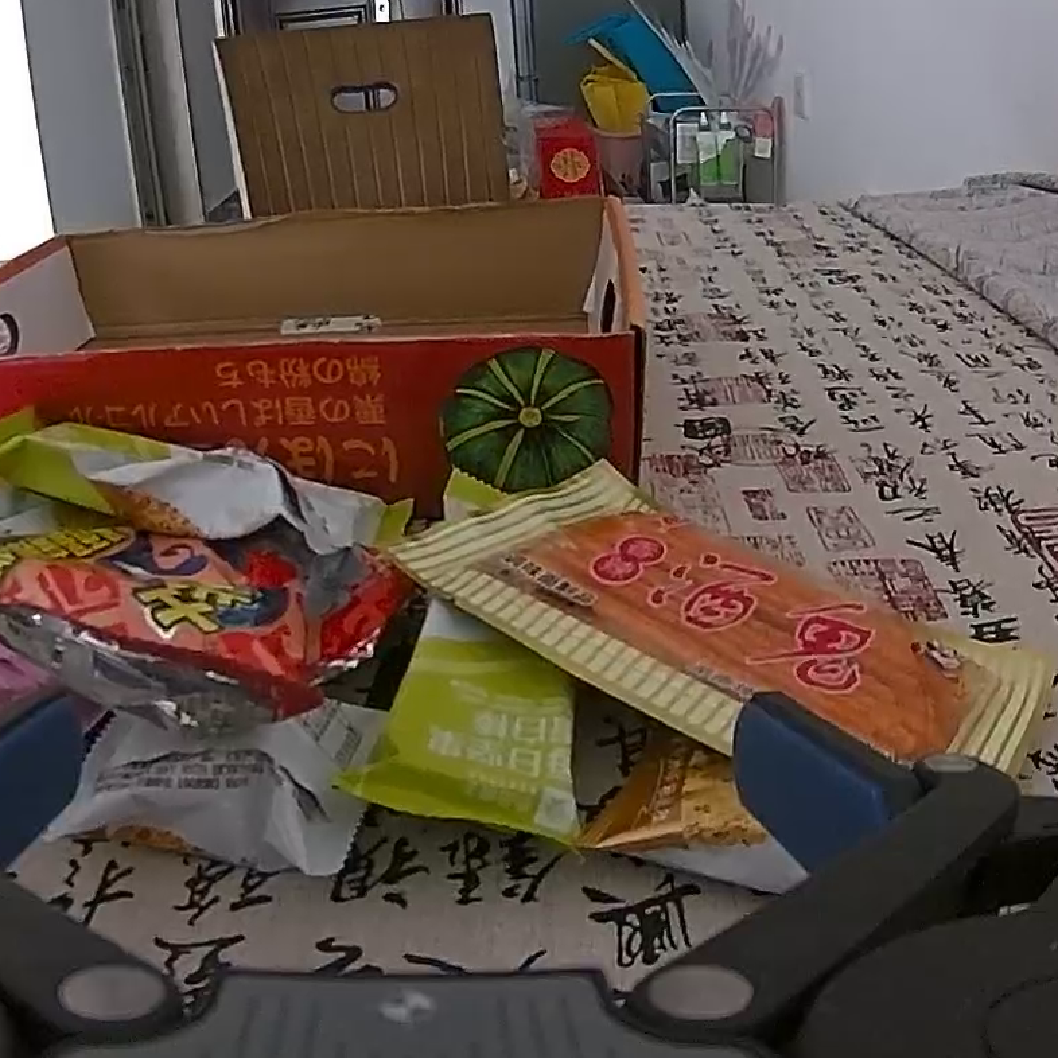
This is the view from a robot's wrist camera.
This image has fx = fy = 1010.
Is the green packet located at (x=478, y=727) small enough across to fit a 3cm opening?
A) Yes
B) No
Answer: B)
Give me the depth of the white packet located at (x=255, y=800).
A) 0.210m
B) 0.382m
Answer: A)
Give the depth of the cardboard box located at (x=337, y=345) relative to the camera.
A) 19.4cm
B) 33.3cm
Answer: B)
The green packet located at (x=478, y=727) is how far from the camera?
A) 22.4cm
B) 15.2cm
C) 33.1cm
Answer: A)
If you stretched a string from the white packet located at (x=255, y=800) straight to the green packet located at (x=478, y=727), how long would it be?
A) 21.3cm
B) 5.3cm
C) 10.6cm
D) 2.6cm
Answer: B)
